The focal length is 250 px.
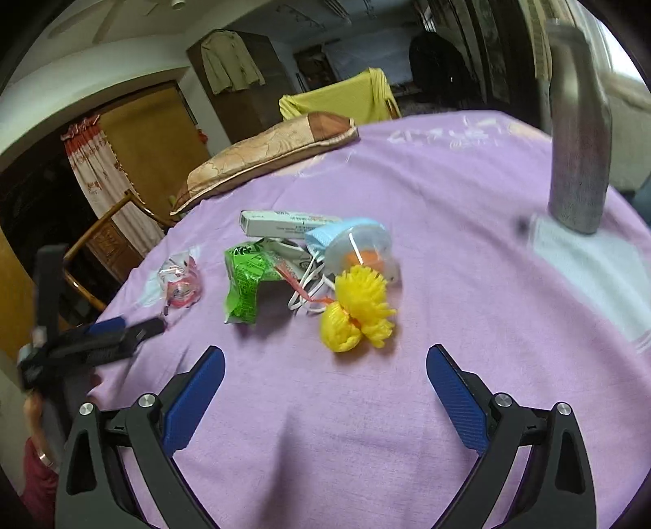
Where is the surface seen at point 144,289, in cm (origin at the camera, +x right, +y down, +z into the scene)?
(-34.2, 2.1, 37.5)

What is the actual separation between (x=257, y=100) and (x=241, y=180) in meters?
1.977

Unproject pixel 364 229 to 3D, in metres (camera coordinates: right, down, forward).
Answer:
(0.028, -0.038, 0.189)

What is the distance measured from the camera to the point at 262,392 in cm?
16.1

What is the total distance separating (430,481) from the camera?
8.6 centimetres

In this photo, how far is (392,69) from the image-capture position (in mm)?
3245

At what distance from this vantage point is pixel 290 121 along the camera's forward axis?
0.594m

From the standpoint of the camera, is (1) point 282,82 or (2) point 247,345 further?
(1) point 282,82

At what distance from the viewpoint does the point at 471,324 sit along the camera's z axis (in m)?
0.142

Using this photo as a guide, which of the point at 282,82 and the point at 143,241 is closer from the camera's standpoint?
the point at 143,241

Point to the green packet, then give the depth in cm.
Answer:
(247, 285), 17.9 cm

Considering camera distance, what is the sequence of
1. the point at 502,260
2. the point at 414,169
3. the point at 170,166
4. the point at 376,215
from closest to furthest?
the point at 502,260, the point at 376,215, the point at 414,169, the point at 170,166

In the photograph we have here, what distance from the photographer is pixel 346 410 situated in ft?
0.438

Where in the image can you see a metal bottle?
(577,163)

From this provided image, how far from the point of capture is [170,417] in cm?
6.0

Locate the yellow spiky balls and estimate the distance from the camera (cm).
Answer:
(358, 313), 14.7 cm

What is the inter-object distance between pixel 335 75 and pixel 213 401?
17.347ft

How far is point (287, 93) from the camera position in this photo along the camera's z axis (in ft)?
8.145
